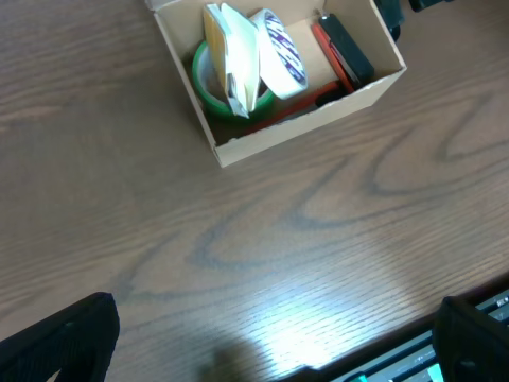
Operator: Please report the distance between the lens and the box at (178, 15). (in millimeters) Answer in JSON.
Robot: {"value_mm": 318}
Operator: gripper axis vs the green tape roll at (218, 109): inside 26 millimetres? Answer in JSON.
Robot: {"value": false}
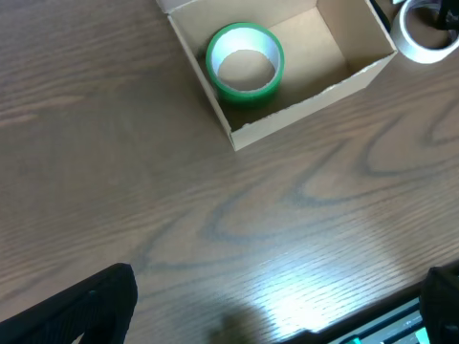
Operator: Please report the distance between the lens and the white tape roll at (424, 55). (in millimeters) Answer in JSON.
Robot: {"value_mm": 406}
Operator: gripper axis vs the box at (338, 48): inside 43 millimetres? Answer in JSON.
Robot: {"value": false}
